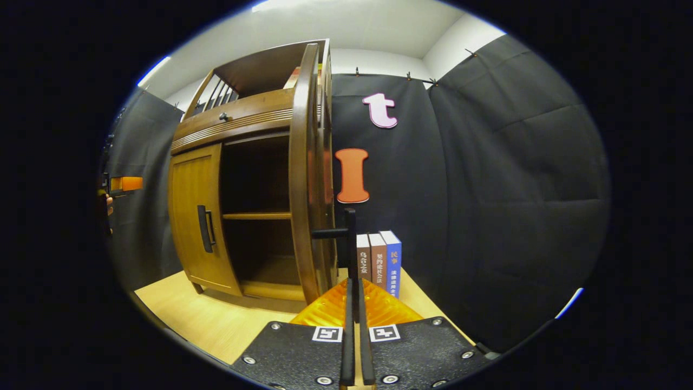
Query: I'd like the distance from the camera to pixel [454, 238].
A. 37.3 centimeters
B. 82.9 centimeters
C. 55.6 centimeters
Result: B.
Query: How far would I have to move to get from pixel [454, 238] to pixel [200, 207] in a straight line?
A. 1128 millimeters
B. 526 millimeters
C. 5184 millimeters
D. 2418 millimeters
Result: A.
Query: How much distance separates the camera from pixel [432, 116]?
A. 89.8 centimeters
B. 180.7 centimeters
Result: A.
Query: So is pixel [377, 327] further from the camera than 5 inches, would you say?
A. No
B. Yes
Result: A.
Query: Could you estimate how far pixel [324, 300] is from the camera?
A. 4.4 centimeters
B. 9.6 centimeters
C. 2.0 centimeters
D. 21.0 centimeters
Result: B.
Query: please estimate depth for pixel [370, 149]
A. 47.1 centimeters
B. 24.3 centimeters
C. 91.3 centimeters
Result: C.
